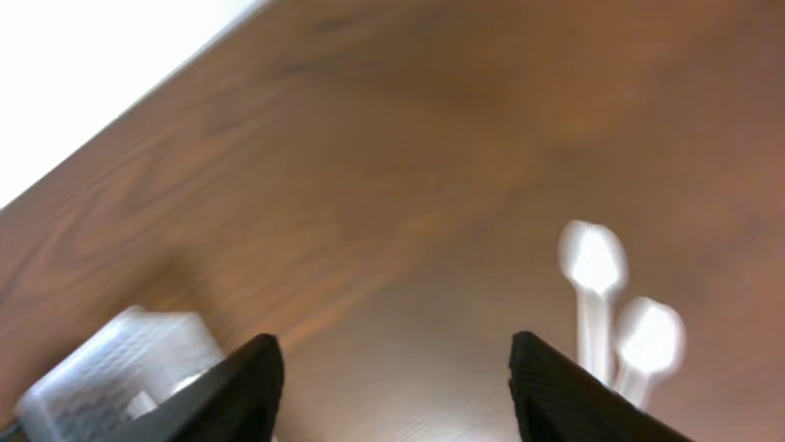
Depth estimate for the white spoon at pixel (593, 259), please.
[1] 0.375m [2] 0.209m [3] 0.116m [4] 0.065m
[1]

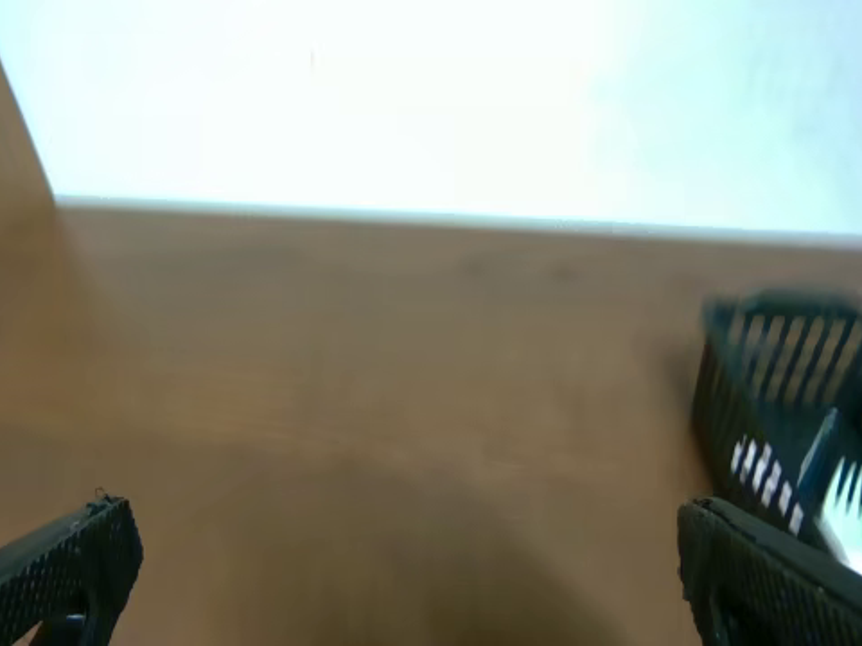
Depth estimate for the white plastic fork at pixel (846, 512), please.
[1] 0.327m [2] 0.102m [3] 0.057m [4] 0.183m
[1]

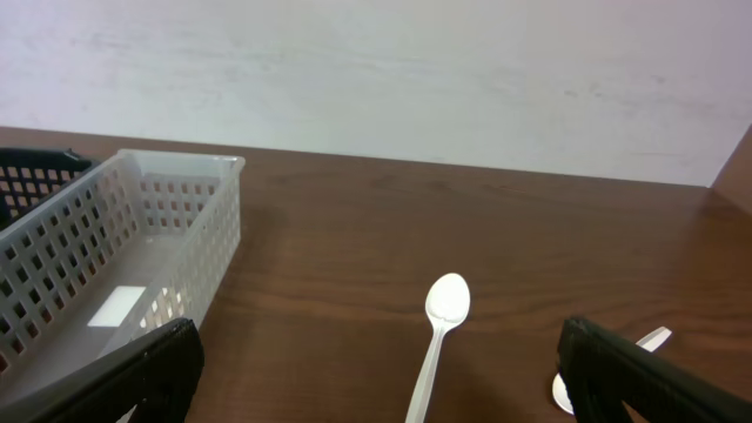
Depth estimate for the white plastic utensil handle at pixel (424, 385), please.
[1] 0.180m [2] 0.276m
[2]

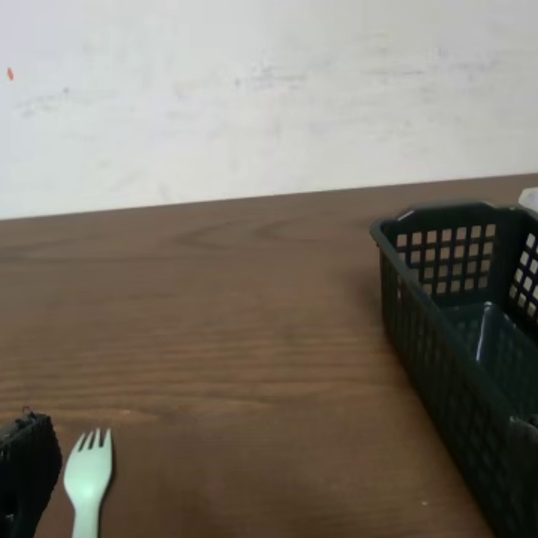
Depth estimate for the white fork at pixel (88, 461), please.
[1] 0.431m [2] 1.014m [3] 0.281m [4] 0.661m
[3]

